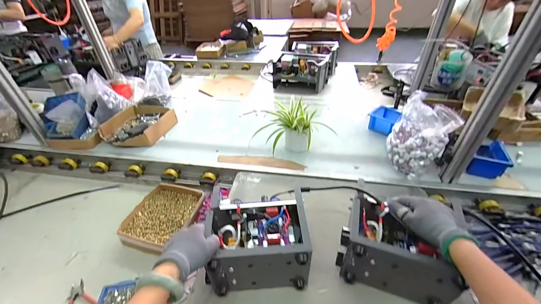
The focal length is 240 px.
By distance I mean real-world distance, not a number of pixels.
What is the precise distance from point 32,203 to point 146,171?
1.265 feet

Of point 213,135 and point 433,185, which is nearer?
point 433,185

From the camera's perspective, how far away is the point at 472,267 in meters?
0.354

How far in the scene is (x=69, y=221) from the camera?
78.1cm

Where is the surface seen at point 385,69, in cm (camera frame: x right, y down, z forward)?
(74.4, -53.9, 155.6)

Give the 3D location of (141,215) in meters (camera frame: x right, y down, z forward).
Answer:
(-0.405, 0.201, 0.752)

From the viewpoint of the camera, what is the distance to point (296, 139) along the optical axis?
872mm

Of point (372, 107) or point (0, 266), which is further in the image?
point (372, 107)

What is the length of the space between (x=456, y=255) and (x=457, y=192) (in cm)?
49.2

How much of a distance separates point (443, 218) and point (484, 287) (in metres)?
0.124

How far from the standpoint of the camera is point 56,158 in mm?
1011

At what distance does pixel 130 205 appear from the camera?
2.737ft

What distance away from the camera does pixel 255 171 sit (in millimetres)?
834

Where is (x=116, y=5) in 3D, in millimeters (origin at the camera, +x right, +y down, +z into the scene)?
(-1086, -1039, 1692)

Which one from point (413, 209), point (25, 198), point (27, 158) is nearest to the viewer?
point (413, 209)

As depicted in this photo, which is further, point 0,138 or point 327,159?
point 0,138

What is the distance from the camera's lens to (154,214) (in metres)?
0.759

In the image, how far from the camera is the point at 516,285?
31.8 centimetres

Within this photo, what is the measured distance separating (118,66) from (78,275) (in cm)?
137.8

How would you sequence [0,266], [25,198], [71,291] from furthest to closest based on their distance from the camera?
1. [25,198]
2. [0,266]
3. [71,291]

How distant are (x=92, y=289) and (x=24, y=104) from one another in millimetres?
743

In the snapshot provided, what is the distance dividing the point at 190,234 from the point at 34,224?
2.289 ft

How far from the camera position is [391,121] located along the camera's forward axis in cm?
91.8
